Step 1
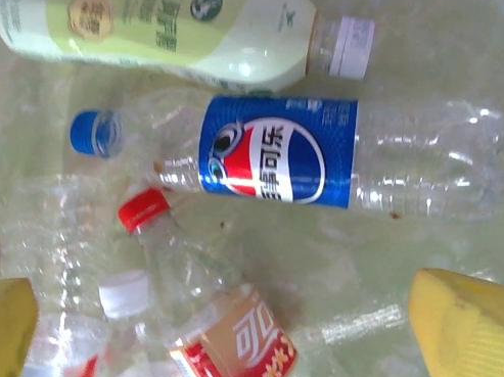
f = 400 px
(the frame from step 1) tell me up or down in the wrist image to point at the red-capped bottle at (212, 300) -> Down.
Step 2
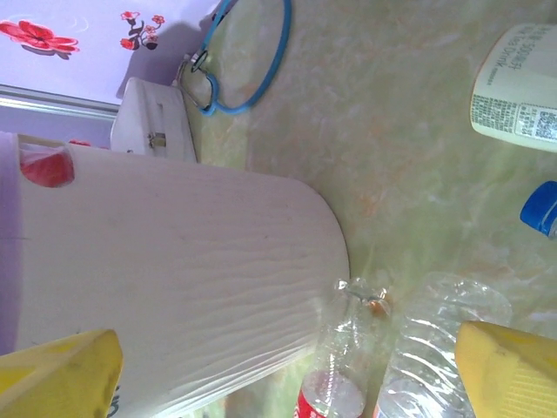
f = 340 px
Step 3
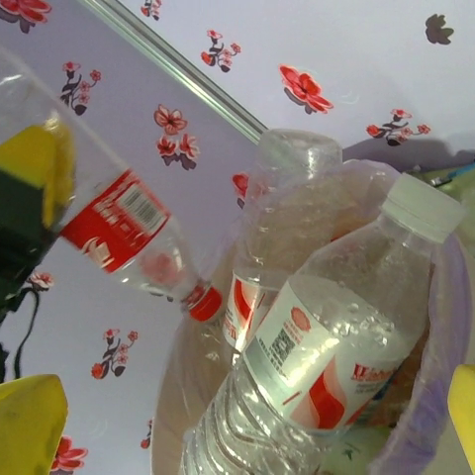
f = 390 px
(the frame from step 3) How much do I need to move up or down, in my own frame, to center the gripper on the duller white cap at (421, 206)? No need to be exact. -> Up 17 millimetres.
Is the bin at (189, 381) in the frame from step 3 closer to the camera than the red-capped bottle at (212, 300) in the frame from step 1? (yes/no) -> No.
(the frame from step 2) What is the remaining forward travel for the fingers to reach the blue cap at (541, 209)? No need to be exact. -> 110 millimetres.
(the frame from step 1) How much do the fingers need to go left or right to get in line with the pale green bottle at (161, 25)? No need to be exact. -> Left 29 millimetres.
